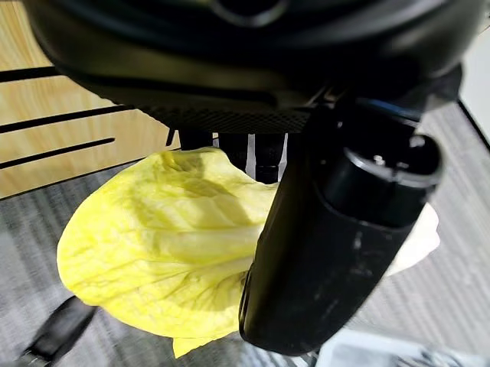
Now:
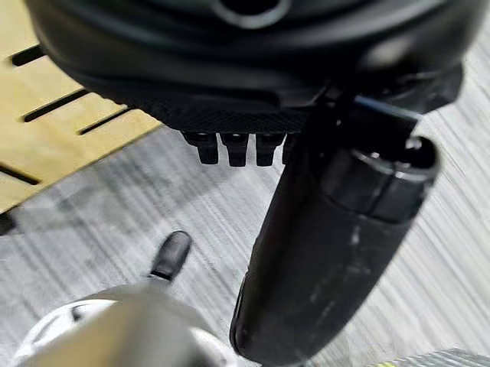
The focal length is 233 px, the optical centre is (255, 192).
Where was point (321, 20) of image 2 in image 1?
on the gripper
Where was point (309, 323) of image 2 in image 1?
on the gripper
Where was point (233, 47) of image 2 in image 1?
on the gripper
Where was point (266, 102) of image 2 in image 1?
on the gripper
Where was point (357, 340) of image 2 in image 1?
out of view
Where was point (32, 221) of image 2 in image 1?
out of view
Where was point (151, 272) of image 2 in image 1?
[31, 348]
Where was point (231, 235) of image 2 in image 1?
hidden
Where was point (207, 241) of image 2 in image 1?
hidden
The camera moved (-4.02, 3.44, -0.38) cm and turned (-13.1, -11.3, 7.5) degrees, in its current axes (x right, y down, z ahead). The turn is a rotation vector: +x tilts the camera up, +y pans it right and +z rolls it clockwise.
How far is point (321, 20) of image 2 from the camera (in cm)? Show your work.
Match in image 1: it moves with the camera, so can't triangulate
Estimated depth ≈ 4.1 cm
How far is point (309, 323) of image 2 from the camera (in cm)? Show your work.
Match in image 1: it moves with the camera, so can't triangulate
Estimated depth ≈ 6.7 cm
